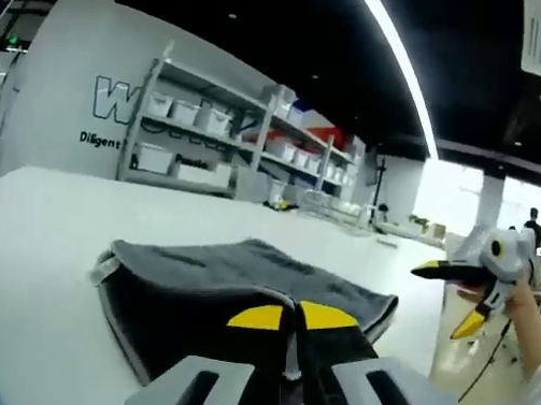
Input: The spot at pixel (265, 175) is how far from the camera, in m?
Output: 2.760m
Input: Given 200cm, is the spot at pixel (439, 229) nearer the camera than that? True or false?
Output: false
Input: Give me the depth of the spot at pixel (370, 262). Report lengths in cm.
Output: 64.6cm
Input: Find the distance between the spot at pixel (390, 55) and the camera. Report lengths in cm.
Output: 225.6cm
